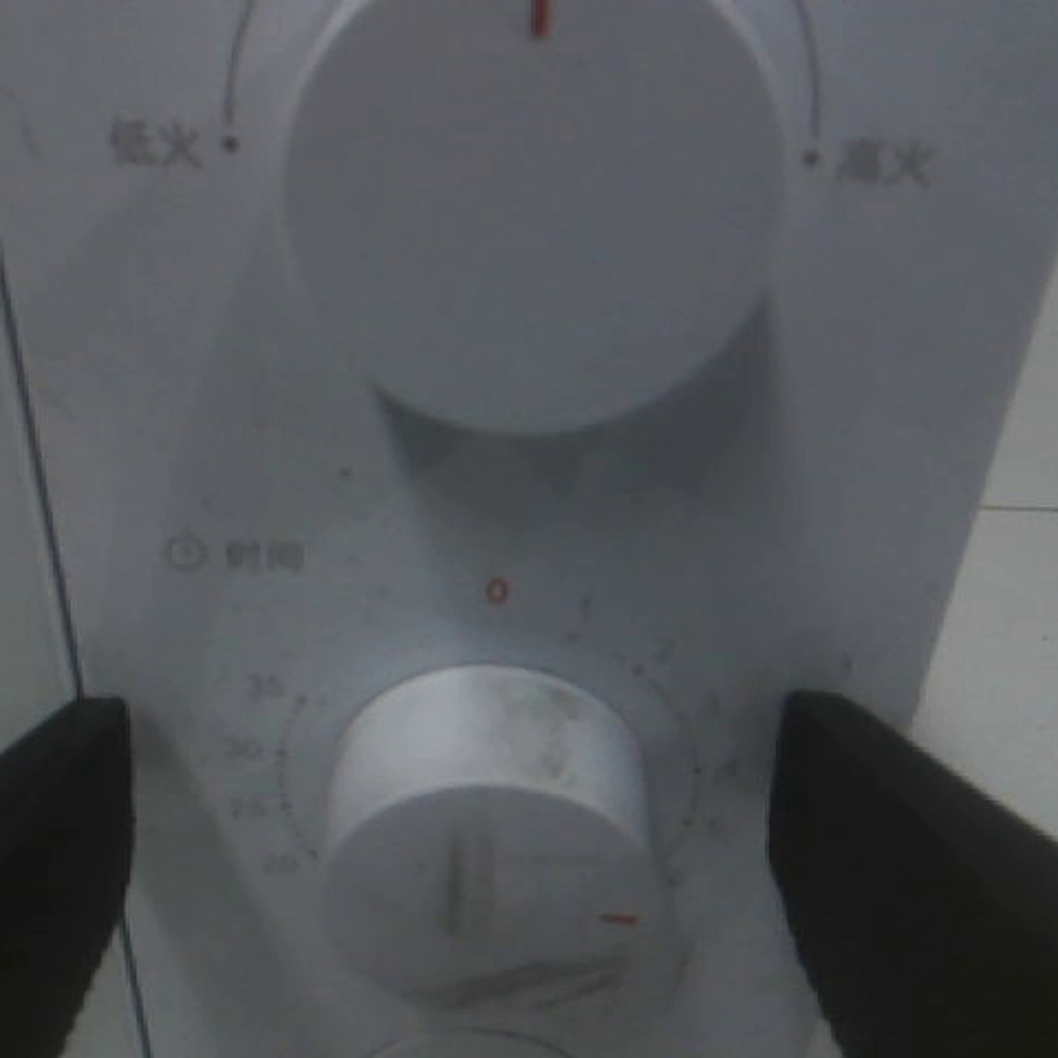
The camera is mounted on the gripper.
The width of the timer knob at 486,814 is 1.4 inches.
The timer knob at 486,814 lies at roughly 4.5 inches from the camera.
